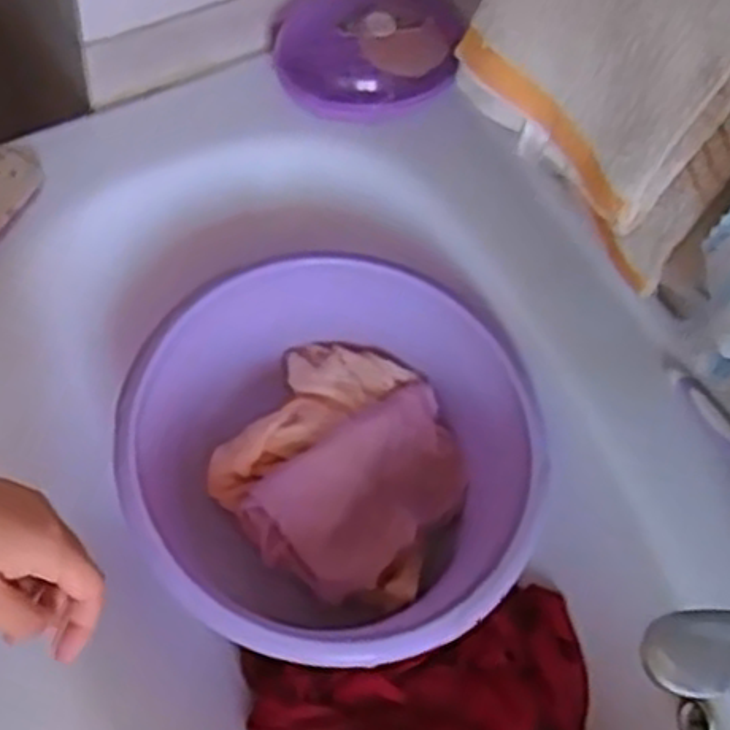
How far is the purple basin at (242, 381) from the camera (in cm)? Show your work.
Opposite edges: (115, 460), (546, 460)
Real size ≈ 26.9 cm
Size in the image = 546 - 115 = 431 px
Focal length ≈ 1060 px
Depth = focal length × real size / size in the image = 1060 × 26.9 / 431 = 66.2 cm
